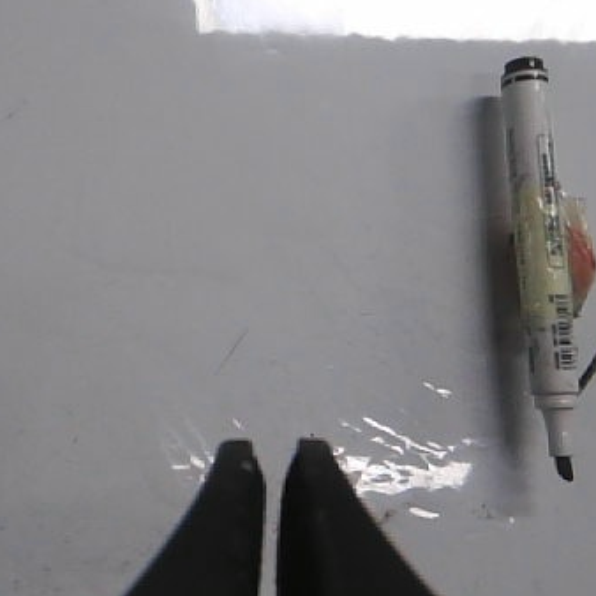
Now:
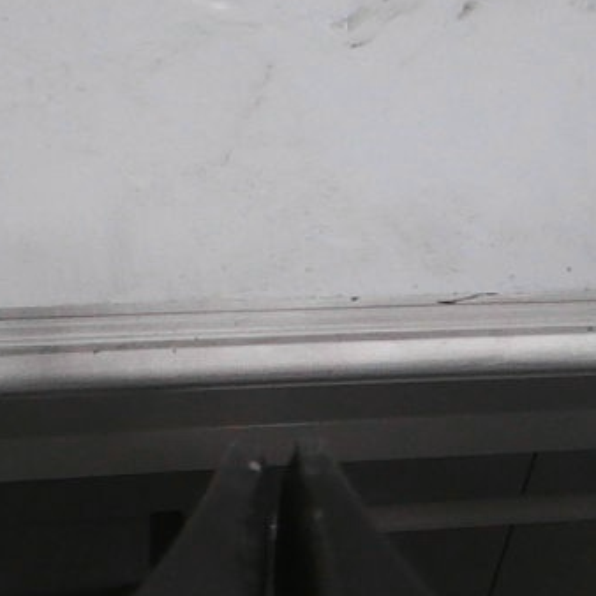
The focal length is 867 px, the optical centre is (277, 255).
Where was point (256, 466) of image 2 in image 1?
on the gripper
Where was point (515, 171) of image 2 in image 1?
out of view
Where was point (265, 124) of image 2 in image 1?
out of view
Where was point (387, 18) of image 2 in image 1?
hidden
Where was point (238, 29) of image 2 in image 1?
hidden
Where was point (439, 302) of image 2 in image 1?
out of view
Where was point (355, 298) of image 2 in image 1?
out of view
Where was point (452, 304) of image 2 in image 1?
out of view
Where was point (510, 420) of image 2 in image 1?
out of view
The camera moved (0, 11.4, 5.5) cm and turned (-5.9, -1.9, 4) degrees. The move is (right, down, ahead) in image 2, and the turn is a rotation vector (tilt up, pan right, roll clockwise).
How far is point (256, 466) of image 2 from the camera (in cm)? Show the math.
Match in image 1: it moves with the camera, so can't triangulate
Depth ≈ 10.6 cm
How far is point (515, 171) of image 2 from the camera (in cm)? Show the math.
Match in image 1: out of view, so can't triangulate
Depth ≈ 22.1 cm
